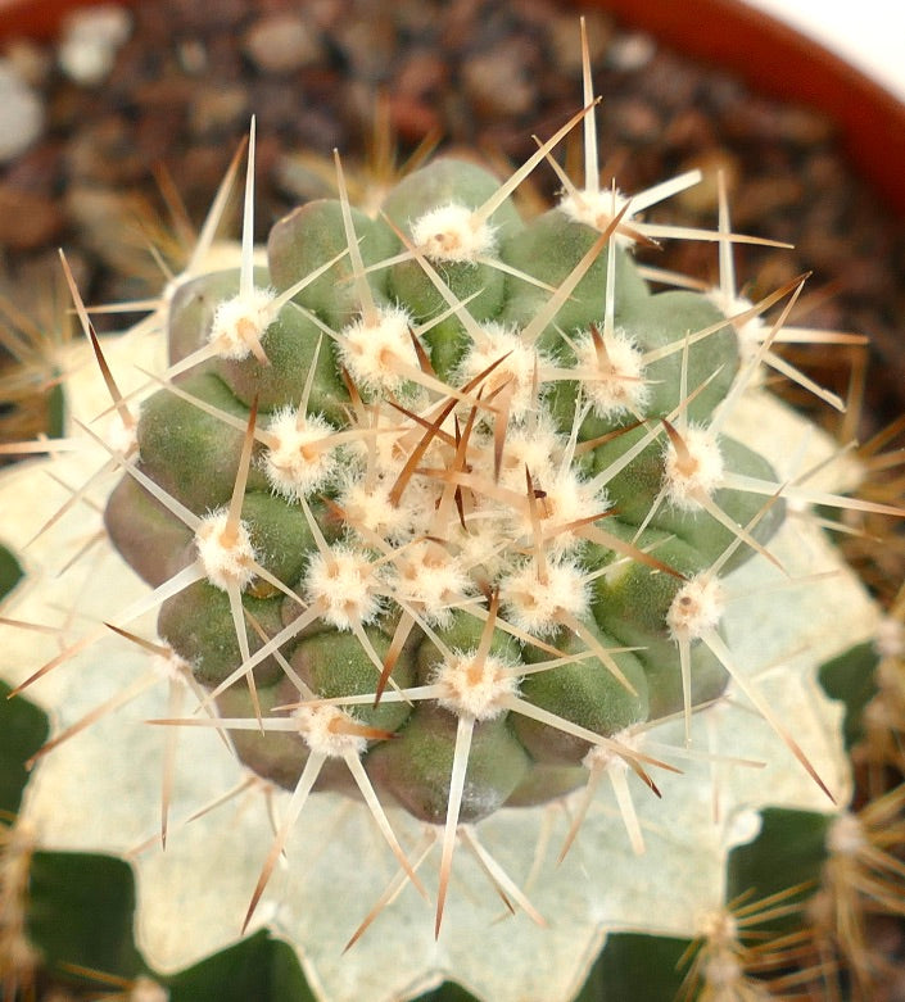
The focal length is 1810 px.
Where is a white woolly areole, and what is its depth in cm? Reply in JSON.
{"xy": [559, 509], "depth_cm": 8.3}
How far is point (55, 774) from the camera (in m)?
0.101
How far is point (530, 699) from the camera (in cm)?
8.5
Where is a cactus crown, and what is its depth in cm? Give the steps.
Position in the image: (449, 499)
Edge pixels: (250, 916), (591, 95)
Size in pixels = sqrt((591 - 250)^2 + (916 - 95)^2) = 889 px
True size ≈ 4.2 cm
Distance = focal length * true size / size in pixels = 1810 * 4.2 / 889 = 8.6 cm
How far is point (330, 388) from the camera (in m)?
0.086
